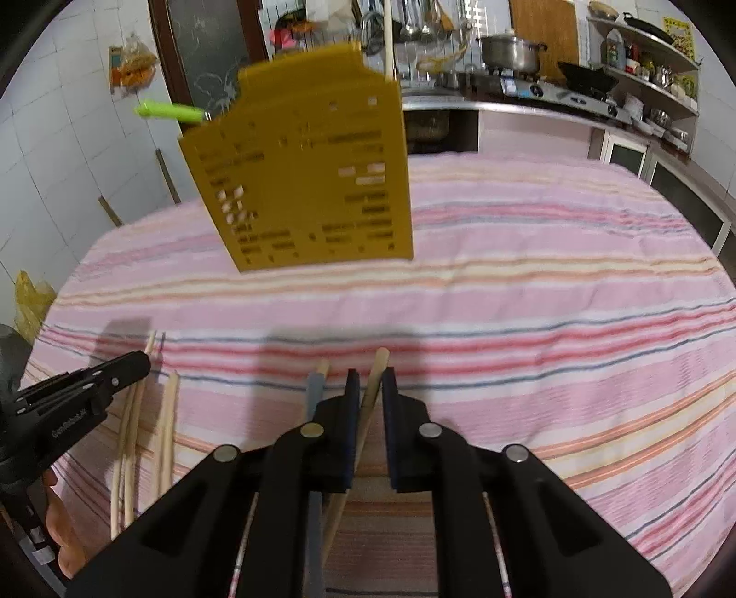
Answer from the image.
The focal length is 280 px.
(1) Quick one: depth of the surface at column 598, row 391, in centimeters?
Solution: 11 cm.
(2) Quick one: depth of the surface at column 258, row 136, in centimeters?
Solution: 14 cm.
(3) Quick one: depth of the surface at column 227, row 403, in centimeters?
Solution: 14 cm.
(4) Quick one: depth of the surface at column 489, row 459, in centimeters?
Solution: 7 cm.
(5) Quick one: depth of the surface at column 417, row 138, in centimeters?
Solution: 87 cm.
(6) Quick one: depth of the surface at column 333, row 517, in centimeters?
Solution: 10 cm.
